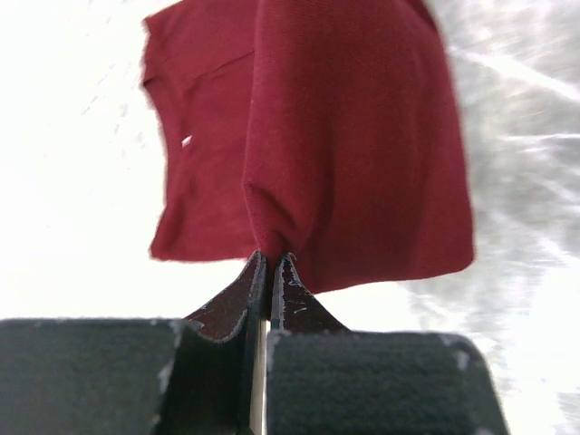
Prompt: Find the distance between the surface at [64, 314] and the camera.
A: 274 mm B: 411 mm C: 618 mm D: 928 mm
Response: B

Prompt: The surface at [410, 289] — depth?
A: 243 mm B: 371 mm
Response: A

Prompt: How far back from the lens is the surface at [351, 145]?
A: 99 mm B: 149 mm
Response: B

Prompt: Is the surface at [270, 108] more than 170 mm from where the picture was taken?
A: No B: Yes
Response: A

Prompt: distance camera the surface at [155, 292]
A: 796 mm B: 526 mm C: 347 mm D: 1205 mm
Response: C

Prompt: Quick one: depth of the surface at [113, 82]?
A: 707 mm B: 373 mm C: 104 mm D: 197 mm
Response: B

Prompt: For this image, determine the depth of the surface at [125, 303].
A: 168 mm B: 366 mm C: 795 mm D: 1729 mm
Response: B

